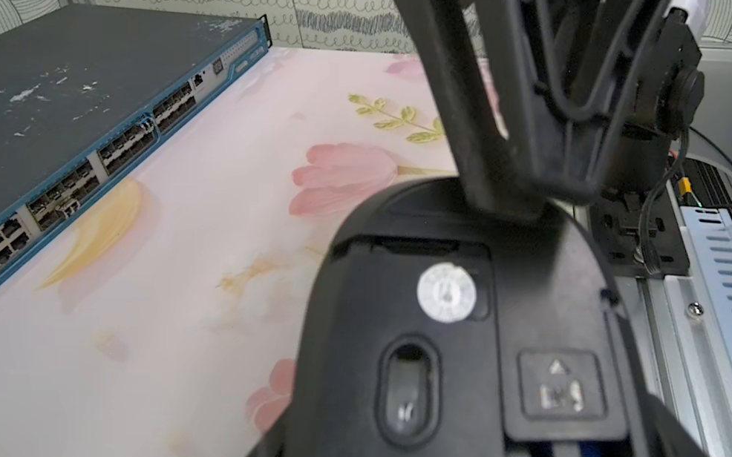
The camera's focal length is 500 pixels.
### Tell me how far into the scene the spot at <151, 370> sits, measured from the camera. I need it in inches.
14.3 inches

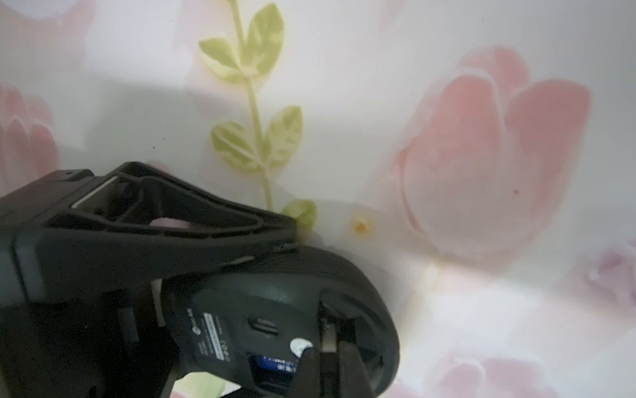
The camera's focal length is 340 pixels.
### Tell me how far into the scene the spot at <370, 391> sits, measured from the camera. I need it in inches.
3.1 inches

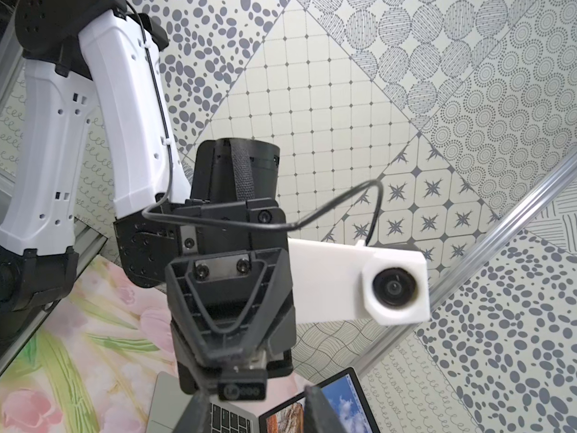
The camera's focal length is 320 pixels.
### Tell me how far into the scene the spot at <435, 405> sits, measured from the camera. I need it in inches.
28.2 inches

